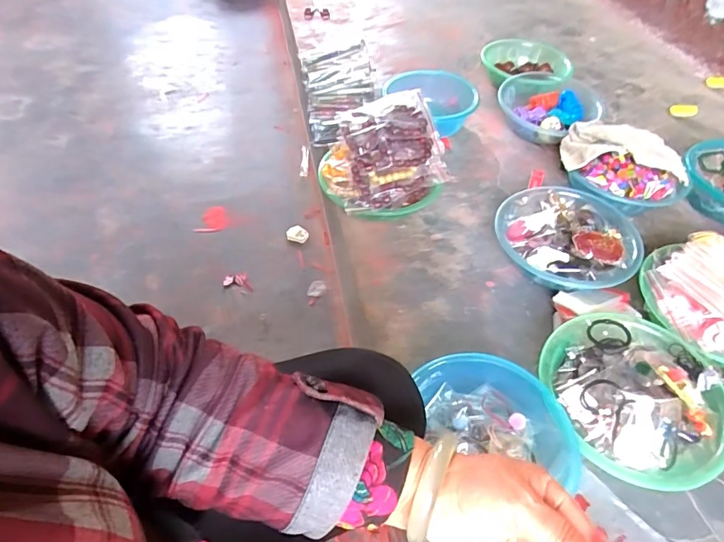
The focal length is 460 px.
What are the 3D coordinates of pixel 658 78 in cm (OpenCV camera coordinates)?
(84.2, -54.8, 130.9)

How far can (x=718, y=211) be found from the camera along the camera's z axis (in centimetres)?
92.6

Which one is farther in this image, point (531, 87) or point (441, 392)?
point (531, 87)

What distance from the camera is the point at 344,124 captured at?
0.812 metres

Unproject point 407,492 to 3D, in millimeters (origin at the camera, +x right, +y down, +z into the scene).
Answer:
(30, 146, 303)

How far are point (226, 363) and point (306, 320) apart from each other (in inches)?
25.36

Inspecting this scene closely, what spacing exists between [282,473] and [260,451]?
1.9cm

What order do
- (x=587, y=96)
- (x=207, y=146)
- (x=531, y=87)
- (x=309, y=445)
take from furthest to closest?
(x=207, y=146) > (x=531, y=87) > (x=587, y=96) > (x=309, y=445)

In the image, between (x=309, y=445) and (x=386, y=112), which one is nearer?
(x=309, y=445)

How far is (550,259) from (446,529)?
1.819ft

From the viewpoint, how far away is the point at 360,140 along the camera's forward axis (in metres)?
0.803

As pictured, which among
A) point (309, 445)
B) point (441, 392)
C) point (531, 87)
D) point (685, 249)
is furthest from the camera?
point (531, 87)

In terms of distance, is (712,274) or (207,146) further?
(207,146)

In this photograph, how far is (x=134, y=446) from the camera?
11.40 inches

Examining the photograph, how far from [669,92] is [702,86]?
0.116m

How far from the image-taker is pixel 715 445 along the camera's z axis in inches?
22.32

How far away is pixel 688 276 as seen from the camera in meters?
0.685

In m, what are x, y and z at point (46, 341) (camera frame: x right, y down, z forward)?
(-0.143, 0.032, 0.209)

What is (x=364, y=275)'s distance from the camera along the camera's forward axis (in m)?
0.825

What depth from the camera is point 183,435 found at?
30.2 cm

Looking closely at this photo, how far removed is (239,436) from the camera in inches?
11.78

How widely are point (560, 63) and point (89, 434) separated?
4.463ft

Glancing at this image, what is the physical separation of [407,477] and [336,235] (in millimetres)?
647
